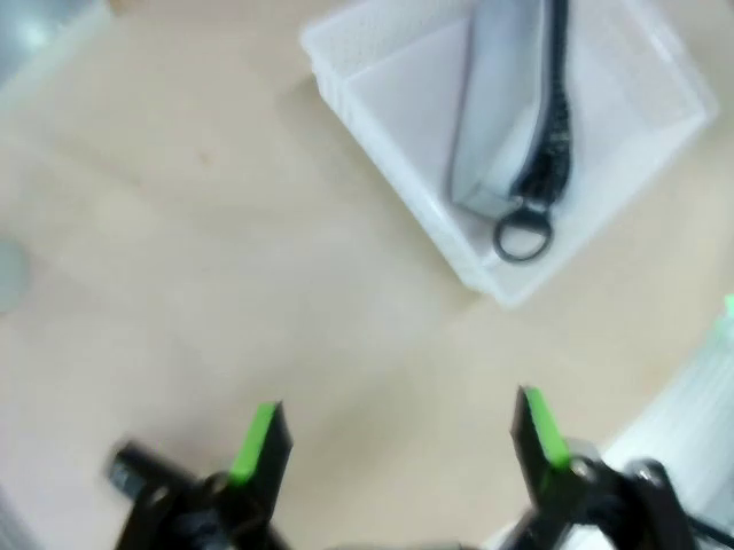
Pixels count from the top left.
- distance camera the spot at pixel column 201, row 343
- 29.0 centimeters from the camera.
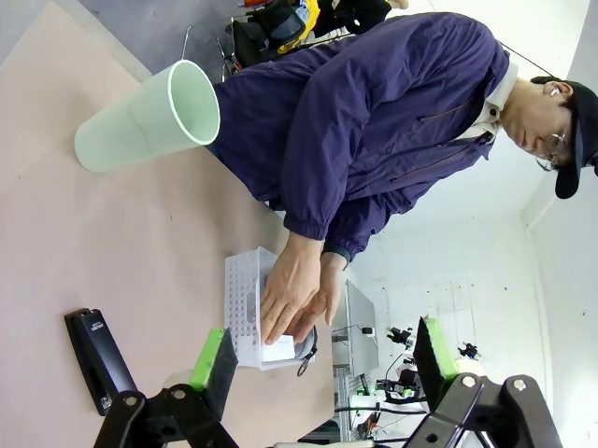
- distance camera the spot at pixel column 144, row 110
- 27.4 centimeters from the camera.
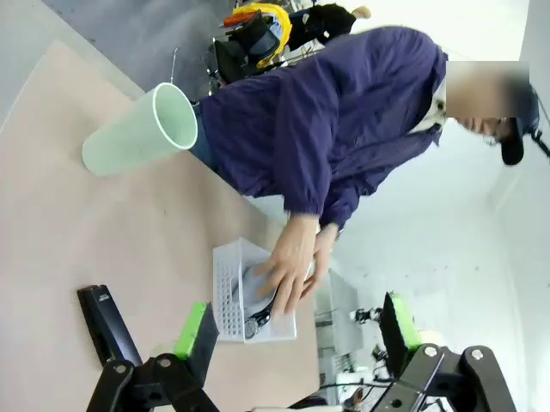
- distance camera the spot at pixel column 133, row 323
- 40.9 centimeters from the camera.
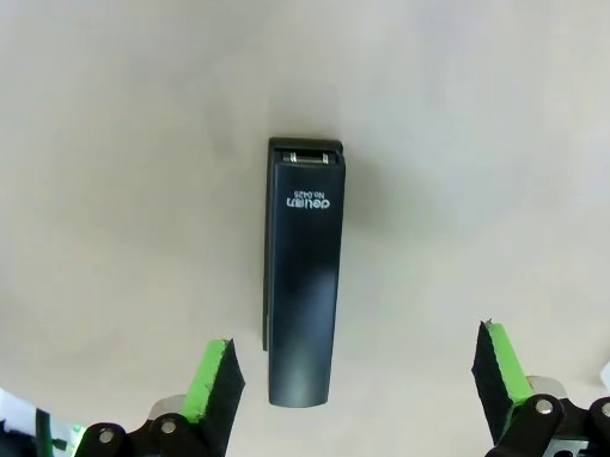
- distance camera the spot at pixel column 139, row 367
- 25.5 centimeters from the camera.
